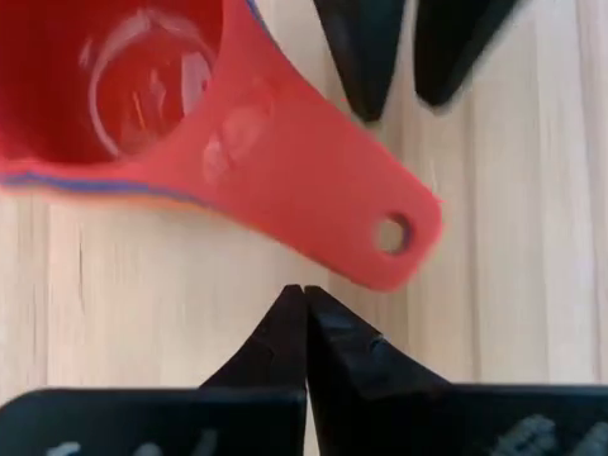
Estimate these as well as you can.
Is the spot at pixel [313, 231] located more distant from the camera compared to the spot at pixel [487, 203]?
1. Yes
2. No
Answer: 2
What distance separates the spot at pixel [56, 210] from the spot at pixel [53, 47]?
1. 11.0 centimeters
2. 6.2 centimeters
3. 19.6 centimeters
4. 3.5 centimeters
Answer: 2
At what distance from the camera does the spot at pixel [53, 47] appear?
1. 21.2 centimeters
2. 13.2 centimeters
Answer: 2
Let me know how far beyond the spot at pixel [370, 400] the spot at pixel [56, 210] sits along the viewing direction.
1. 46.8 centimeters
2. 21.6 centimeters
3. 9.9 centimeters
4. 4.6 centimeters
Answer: 3
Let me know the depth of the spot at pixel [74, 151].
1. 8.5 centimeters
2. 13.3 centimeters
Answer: 2
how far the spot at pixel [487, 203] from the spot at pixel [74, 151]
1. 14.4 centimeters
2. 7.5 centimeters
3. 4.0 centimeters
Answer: 1
